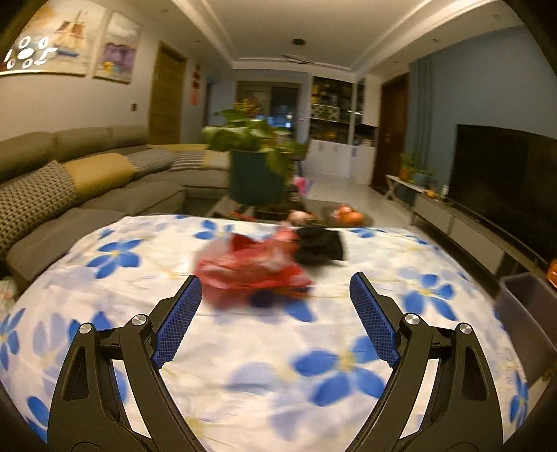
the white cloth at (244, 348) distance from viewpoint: 170 millimetres
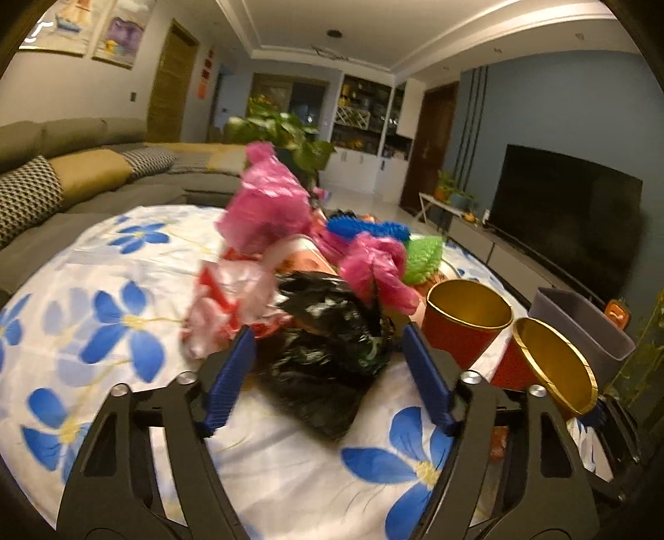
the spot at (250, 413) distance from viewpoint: 137 millimetres
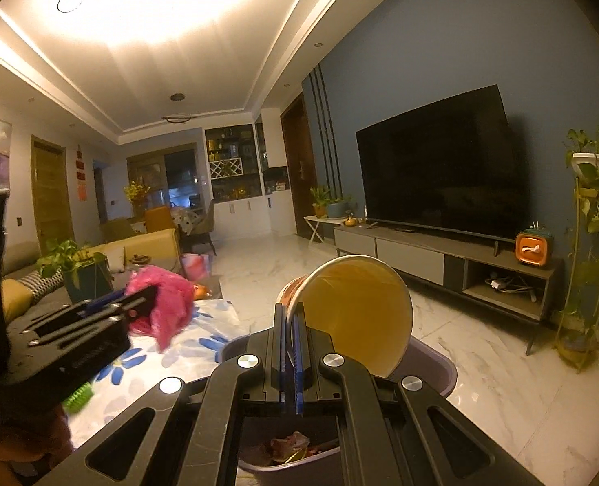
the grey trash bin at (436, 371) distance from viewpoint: 213 millimetres
